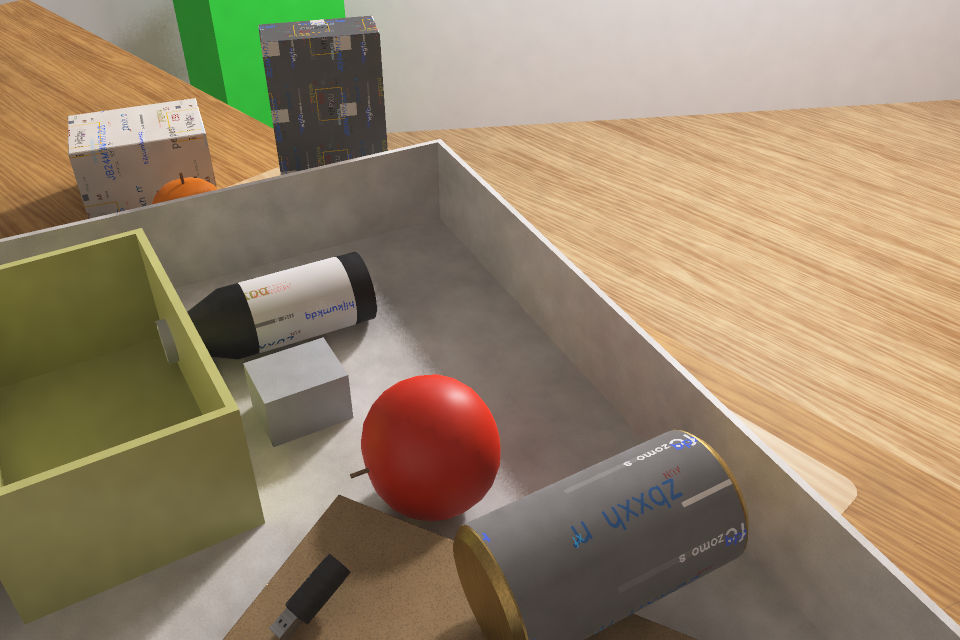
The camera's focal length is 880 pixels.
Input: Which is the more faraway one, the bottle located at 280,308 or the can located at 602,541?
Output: The bottle lies farther out.
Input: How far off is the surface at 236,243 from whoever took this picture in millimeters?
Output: The depth is 678 millimeters.
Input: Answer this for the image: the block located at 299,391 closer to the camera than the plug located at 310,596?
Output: No.
